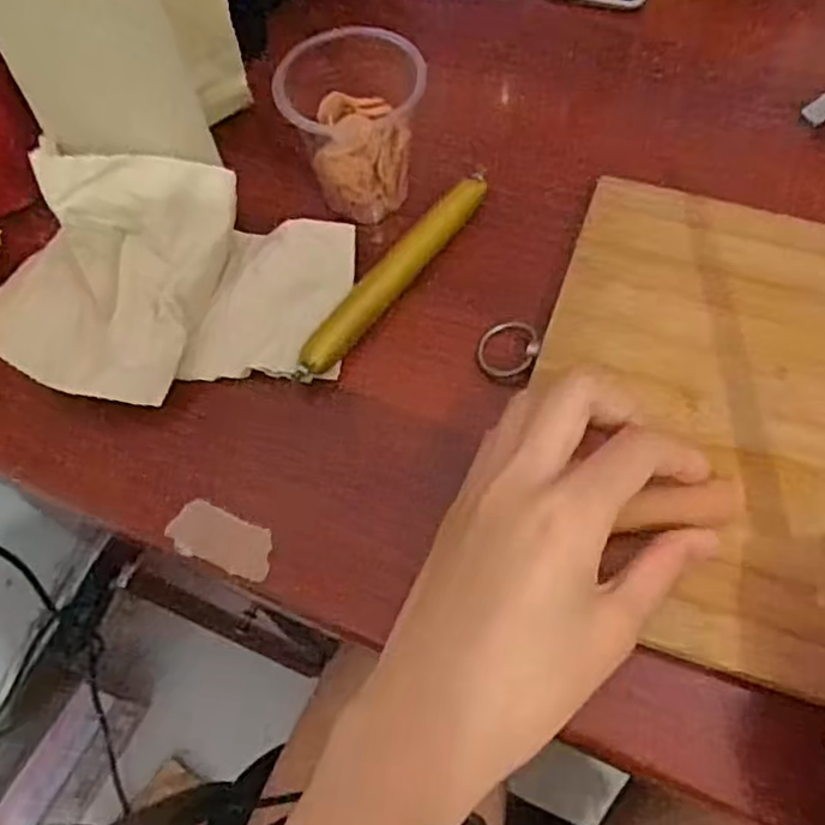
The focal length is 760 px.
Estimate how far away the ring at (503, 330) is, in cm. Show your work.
Endpoints: (475, 351), (539, 351)
Actual size ≈ 2.8 cm
Size in the image = 539 − 475 = 64 px
Depth = focal length × actual size ÷ size in the image = 760 × 2.8 ÷ 64 = 33.2 cm
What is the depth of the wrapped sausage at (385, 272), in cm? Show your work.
Endpoints: (483, 176), (298, 376)
Actual size ≈ 12.4 cm
Size in the image = √((483 − 298)² + (376 − 176)²) = 272 px
Depth = focal length × actual size ÷ size in the image = 760 × 12.4 ÷ 272 = 34.6 cm
